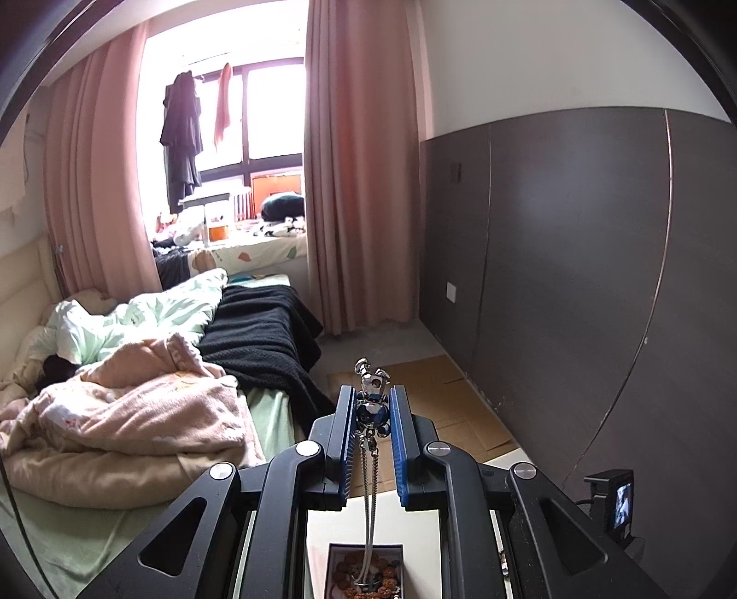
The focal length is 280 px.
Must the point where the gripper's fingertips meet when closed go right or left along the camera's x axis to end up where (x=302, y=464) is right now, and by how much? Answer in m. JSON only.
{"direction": "left", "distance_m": 0.019}

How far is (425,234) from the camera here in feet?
5.292

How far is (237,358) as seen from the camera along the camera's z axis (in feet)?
2.344

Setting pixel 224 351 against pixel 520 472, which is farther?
pixel 224 351

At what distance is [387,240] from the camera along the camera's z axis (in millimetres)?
1571

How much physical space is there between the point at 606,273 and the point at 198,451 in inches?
39.38

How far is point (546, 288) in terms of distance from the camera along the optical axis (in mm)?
775

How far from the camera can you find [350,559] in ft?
0.985

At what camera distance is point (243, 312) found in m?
1.076

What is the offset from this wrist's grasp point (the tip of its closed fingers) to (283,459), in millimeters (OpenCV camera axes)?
(-25, 6, -57)

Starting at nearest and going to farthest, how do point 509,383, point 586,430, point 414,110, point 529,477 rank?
1. point 529,477
2. point 586,430
3. point 509,383
4. point 414,110

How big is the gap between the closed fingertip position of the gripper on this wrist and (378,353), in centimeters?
147.6

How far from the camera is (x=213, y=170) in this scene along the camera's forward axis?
77.52 inches

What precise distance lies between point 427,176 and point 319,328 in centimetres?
102.9

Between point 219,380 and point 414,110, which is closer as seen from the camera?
point 219,380

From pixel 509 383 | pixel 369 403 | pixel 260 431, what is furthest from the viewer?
pixel 509 383

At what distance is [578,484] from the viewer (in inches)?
23.93

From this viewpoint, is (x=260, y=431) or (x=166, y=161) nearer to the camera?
(x=260, y=431)

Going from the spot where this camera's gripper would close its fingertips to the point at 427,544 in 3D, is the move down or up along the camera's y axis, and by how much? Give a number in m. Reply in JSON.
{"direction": "down", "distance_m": 0.314}

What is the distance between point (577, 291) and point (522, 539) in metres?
0.823

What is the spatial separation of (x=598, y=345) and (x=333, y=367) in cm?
124.1

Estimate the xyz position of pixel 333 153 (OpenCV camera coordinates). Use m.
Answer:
(-0.189, -0.851, 1.263)

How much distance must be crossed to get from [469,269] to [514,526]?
1.277 metres

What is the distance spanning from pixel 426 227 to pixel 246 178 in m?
1.659

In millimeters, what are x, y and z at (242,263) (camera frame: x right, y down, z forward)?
(-751, -335, 1525)

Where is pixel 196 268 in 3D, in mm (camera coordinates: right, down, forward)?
(-1038, -307, 1441)

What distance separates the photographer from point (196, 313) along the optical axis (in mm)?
965
